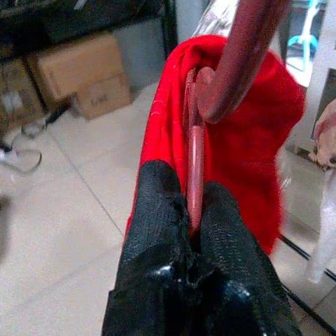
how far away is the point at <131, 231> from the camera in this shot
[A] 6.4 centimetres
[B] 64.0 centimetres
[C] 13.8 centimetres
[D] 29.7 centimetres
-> A
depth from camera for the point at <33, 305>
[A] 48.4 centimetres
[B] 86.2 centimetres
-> B
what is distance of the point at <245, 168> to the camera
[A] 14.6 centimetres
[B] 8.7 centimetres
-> A
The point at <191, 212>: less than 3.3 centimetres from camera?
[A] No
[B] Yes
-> A
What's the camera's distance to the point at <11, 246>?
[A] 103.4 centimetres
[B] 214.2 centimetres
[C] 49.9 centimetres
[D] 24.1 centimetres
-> A
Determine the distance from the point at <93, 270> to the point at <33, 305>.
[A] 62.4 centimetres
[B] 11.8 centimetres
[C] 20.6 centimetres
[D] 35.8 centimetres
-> C
